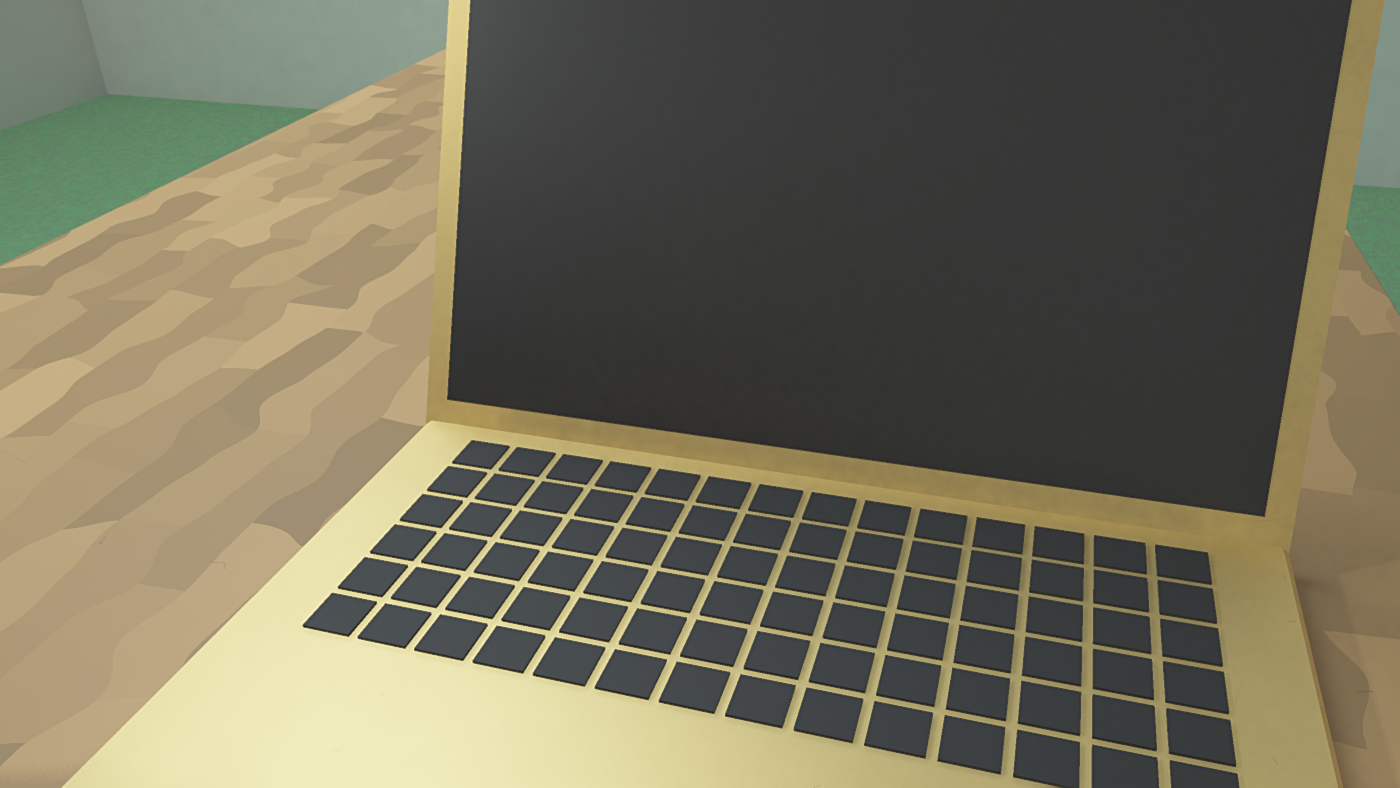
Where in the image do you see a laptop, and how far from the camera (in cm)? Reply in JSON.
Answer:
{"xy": [832, 414], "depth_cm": 40.4}

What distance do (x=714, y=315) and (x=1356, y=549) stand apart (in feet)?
0.77

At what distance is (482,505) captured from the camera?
396mm

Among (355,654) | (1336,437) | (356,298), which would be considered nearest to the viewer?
(355,654)

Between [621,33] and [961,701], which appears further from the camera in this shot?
[621,33]

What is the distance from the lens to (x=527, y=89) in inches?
16.61

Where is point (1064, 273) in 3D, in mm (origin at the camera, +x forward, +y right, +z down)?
(376, 121, -40)

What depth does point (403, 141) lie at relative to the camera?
829 millimetres

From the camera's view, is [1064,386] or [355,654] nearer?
[355,654]

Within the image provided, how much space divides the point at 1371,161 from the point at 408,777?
11.031 feet

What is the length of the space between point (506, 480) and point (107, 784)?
160mm

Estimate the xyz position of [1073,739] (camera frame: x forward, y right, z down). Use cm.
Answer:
(29.8, 9.8, 9.1)

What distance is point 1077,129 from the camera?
1.214ft

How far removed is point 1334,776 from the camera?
0.937 ft

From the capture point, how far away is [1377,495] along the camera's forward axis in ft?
1.36

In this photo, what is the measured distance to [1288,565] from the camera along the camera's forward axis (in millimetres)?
361

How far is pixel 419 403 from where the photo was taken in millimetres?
487

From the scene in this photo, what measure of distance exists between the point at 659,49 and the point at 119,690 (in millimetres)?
273
